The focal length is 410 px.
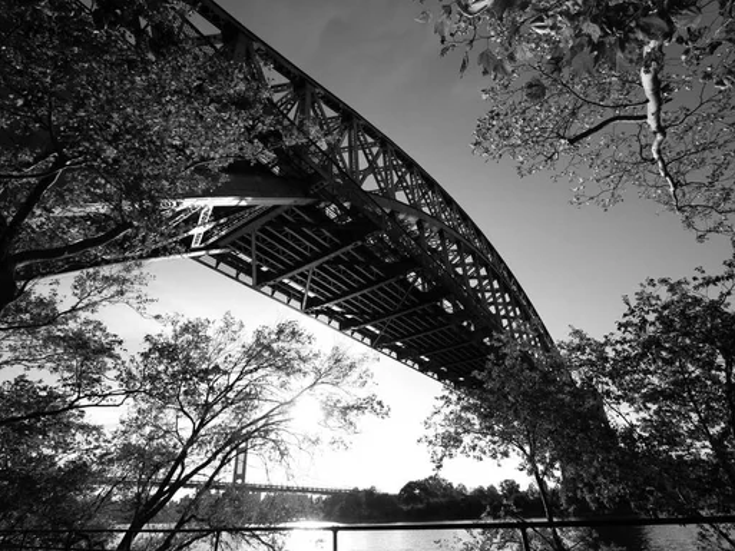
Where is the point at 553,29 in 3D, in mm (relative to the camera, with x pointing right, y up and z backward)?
(1497, 1987, -3307)

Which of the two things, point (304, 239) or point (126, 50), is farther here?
point (304, 239)

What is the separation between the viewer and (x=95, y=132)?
7408mm

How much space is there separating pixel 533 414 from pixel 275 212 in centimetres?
1437

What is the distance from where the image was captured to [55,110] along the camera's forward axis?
7.57 metres

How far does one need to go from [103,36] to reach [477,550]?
77.4ft

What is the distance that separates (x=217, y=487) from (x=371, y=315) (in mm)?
12267

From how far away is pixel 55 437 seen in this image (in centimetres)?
1596

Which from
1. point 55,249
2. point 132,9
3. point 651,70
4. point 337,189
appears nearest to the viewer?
point 651,70

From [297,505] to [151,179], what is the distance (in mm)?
17920

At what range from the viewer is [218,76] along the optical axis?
8717mm

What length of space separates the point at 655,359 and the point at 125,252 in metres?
17.6

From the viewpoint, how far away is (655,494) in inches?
606

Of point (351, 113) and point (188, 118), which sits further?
point (351, 113)

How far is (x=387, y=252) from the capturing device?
1881 cm

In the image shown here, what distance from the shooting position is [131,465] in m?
16.0

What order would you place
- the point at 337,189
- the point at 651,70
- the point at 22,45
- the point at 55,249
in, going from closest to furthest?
the point at 651,70, the point at 22,45, the point at 55,249, the point at 337,189

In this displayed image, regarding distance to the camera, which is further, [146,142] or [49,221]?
[49,221]

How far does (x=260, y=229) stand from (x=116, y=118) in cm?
1060

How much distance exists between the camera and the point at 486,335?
84.1ft

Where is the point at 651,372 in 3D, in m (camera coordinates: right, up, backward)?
(10.27, -3.53, -15.02)

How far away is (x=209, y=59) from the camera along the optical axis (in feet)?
29.1

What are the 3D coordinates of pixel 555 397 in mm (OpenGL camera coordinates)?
(8331, -5410, -18311)
